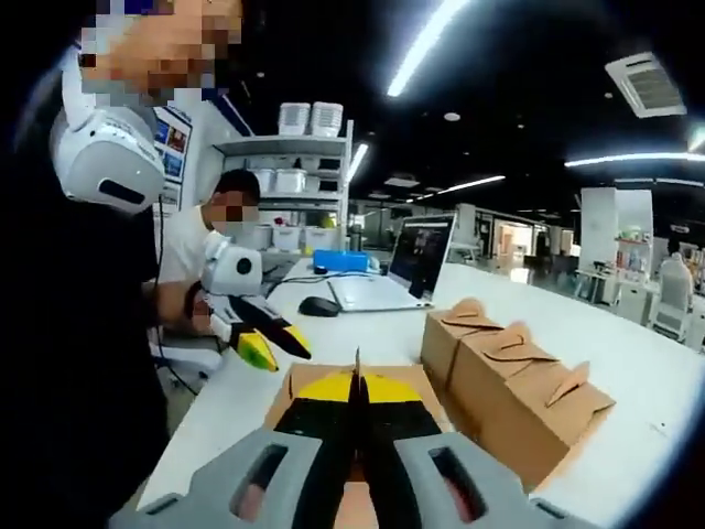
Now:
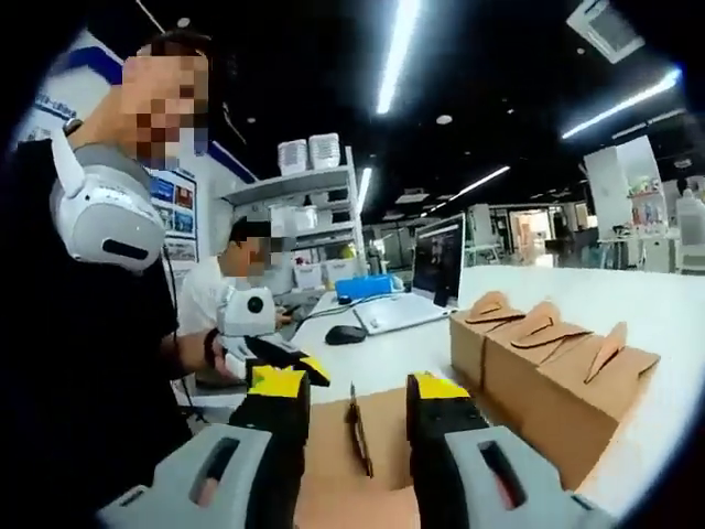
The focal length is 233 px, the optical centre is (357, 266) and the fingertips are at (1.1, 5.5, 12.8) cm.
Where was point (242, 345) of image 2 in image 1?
[228, 306]
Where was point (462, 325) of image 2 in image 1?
[438, 324]
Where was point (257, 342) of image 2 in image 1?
[241, 303]
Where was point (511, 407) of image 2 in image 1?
[473, 410]
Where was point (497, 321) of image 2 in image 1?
[472, 327]
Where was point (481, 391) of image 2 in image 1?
[446, 390]
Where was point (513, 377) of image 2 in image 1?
[480, 384]
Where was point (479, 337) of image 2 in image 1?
[453, 339]
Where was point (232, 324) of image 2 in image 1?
[220, 283]
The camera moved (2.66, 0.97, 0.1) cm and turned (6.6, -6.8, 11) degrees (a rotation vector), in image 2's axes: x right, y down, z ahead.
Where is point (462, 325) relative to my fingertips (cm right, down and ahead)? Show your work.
Same point in image 1: (438, 324)
Lens distortion: too large to triangulate
Depth: about 27.8 cm
Right of the camera: about 13.7 cm
Down from the camera: about 7.8 cm
From the fingertips = (right, down, depth) - fingertips = (13.7, 7.8, 27.8) - (1.1, 5.5, 12.8) = (12.6, 2.3, 15.0) cm
Between the fingers? no
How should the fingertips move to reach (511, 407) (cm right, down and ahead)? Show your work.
Same point in image 1: (473, 410)
Lens distortion: too large to triangulate
Depth: about 16.1 cm
Right of the camera: about 15.3 cm
Down from the camera: about 14.0 cm
From the fingertips = (right, down, depth) - fingertips = (15.3, 14.0, 16.1) - (1.1, 5.5, 12.8) = (14.2, 8.5, 3.3) cm
Between the fingers? no
